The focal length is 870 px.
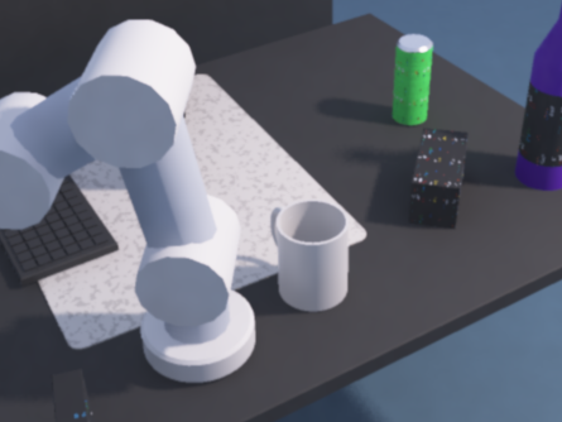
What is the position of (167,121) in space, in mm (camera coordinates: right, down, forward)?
(-99, -77, 753)

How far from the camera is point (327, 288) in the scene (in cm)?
101.3

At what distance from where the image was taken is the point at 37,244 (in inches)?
43.96

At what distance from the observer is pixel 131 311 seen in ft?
3.409

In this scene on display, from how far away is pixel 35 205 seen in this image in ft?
2.768

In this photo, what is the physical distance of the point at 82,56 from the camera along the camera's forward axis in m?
1.563

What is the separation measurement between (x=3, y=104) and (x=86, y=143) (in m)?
0.160

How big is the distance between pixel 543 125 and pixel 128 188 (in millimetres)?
592

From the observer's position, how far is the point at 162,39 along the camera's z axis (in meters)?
0.793

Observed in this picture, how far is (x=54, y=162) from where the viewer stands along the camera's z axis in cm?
82.3

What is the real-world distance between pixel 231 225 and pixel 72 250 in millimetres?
281

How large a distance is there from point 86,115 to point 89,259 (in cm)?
39.0

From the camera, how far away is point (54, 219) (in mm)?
1157

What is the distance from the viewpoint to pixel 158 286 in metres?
0.875

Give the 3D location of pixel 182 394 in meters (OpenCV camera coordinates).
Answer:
(-0.106, 0.198, 0.939)

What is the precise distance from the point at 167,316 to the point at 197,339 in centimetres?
5.7

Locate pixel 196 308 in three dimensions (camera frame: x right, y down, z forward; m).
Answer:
(-0.087, 0.100, 0.891)

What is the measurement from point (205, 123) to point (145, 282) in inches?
21.21

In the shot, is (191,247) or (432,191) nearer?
(191,247)
